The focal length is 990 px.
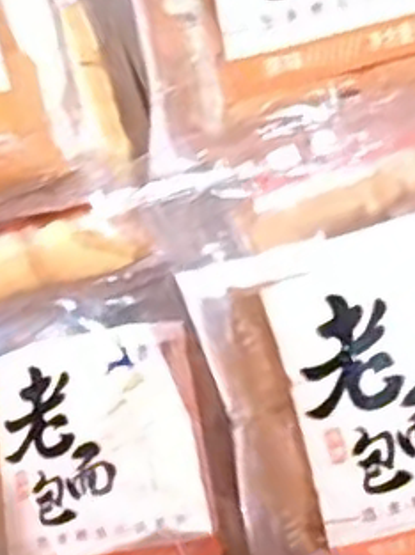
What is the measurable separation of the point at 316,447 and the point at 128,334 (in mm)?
156

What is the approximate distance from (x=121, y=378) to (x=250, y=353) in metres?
0.104

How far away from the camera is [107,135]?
541mm

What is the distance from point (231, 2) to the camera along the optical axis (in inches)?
17.71

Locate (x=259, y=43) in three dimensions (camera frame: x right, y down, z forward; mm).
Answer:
(23, -102, 453)

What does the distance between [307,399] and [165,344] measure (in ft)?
0.448

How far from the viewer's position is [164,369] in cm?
54.1

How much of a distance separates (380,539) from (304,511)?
0.041 meters

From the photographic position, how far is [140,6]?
510mm

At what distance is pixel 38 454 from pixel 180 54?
22.5 centimetres

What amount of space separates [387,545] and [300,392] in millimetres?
77

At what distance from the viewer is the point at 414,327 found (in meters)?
0.432

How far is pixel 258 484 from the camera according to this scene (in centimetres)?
47.1

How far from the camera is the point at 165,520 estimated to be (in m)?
0.524

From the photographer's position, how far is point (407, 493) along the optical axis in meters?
0.427

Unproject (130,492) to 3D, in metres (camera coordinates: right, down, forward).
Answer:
(-0.042, 0.116, 0.527)

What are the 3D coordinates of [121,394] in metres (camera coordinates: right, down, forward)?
(-0.047, 0.064, 0.536)

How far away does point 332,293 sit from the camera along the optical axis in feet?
1.420

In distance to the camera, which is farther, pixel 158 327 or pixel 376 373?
pixel 158 327
